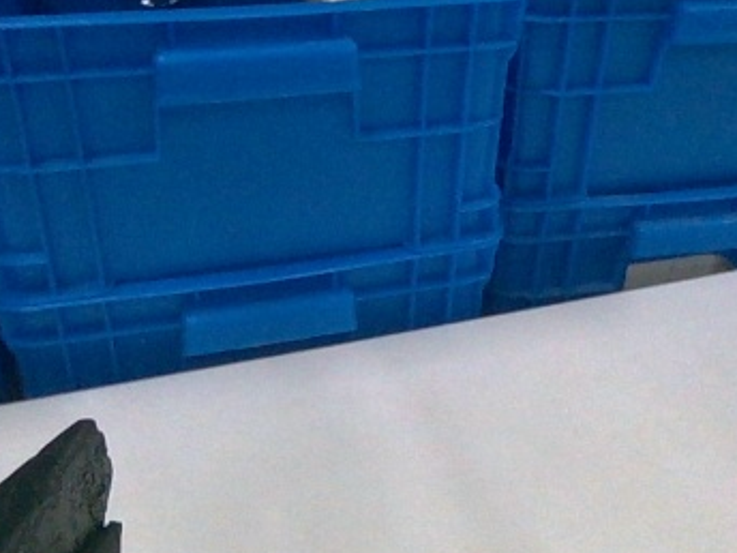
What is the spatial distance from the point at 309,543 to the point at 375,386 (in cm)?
11.7

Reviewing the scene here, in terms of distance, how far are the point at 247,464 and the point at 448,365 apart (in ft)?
0.45

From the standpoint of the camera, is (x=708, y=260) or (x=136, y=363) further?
(x=708, y=260)

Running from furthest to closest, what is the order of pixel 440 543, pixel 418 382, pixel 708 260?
1. pixel 708 260
2. pixel 418 382
3. pixel 440 543

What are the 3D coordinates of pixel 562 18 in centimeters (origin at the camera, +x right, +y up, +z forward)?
(11.9, 15.9, 52.4)

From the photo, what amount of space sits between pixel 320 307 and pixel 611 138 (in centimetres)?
23.1

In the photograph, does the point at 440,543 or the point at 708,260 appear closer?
the point at 440,543

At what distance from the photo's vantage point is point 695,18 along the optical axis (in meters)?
0.53

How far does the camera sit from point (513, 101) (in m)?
0.56

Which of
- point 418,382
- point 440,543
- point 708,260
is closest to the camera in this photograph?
point 440,543

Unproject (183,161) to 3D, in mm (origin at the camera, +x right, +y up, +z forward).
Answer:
(-99, 62, 467)

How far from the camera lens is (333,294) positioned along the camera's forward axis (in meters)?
0.53

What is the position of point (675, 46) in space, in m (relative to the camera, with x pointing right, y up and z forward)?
(0.200, 0.151, 0.555)

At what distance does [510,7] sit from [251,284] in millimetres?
215

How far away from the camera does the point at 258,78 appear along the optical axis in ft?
1.44

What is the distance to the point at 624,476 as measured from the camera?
445 millimetres

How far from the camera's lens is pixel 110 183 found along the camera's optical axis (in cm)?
46.3

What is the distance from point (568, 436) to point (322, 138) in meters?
0.21

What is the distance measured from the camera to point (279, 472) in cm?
44.8

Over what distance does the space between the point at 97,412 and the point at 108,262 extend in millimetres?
83

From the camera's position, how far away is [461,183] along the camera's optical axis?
1.727 ft

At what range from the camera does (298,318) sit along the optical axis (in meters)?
0.53
